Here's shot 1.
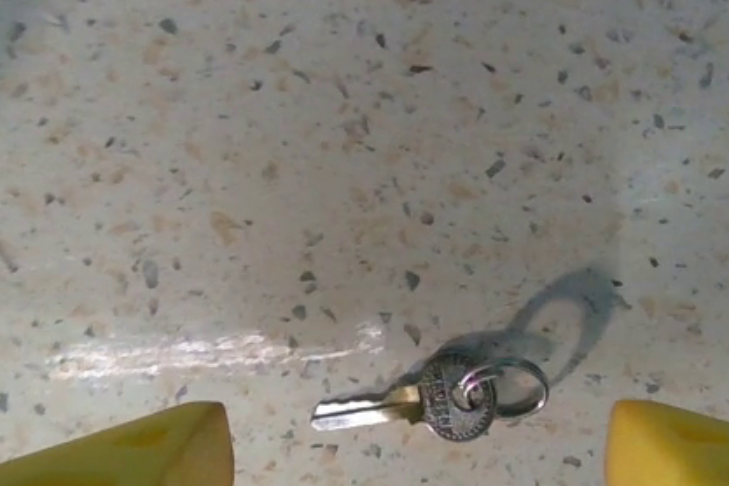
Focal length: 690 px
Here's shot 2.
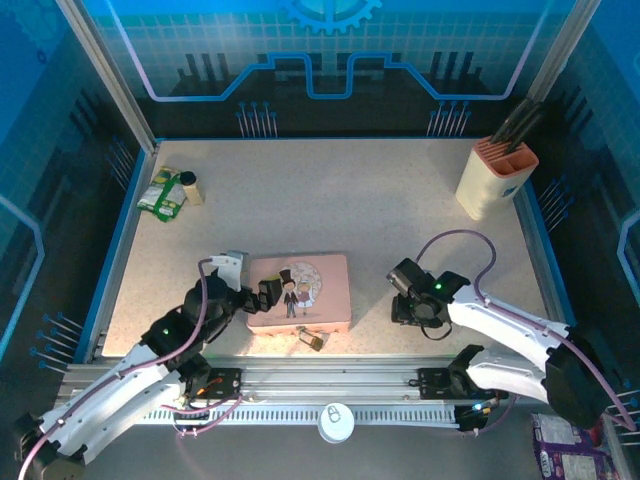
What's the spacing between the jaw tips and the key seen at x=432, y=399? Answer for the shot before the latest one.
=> 28 mm
